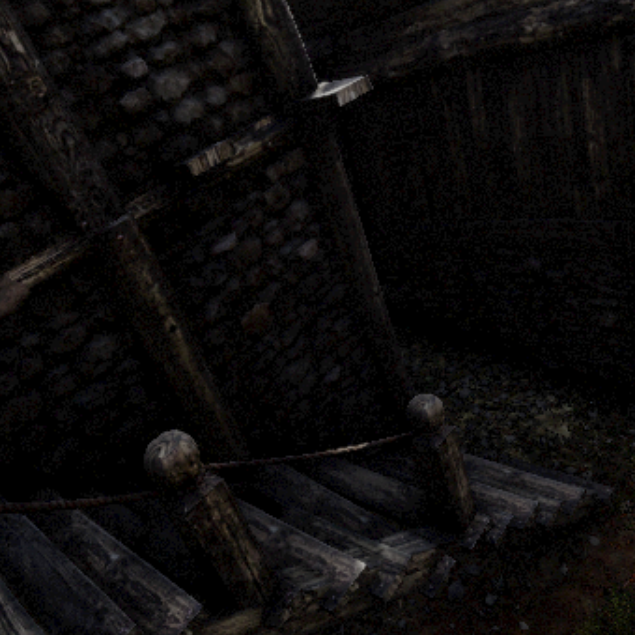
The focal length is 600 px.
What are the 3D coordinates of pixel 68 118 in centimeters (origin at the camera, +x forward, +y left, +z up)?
(447, 180, 140)

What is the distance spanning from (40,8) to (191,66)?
1.23 m

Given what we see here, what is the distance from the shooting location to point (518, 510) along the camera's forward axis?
5684 mm

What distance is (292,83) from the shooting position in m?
5.84

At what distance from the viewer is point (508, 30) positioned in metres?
7.44

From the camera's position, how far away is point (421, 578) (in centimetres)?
445

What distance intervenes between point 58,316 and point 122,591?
2.24 m

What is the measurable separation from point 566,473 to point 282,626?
5.28 meters

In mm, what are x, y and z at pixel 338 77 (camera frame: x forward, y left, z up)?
(9560, -322, 3584)

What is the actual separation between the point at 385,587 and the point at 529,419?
5169 millimetres

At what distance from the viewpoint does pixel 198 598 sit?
3.36 m

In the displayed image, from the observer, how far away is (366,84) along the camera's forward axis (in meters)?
5.79

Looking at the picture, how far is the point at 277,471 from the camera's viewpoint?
586 cm

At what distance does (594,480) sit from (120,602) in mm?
6224

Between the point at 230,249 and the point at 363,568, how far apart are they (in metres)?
3.01

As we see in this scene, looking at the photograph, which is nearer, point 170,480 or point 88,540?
point 170,480

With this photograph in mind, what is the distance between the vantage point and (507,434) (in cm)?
825

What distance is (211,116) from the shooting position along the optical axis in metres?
5.47

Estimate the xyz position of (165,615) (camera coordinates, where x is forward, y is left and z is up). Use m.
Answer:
(2.97, 0.80, -1.57)
